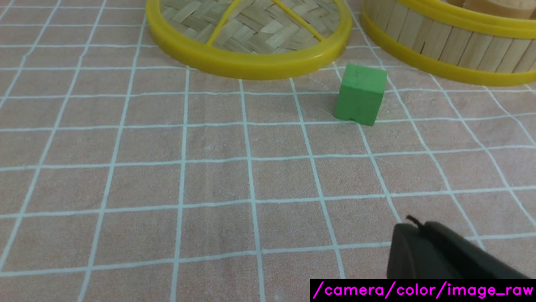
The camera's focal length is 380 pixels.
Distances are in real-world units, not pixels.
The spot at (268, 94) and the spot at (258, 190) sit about 4.4 inches from each other.
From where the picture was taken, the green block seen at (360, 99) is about 12.1 inches away.
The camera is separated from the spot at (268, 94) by 13.4 inches.
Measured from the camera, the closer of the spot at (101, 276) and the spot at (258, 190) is the spot at (101, 276).
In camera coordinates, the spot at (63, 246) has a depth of 8.8 inches.
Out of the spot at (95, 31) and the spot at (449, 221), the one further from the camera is the spot at (95, 31).
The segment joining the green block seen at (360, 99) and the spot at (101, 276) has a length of 8.8 inches.
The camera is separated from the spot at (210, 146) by 11.4 inches.
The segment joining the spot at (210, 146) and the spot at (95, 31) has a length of 8.0 inches.
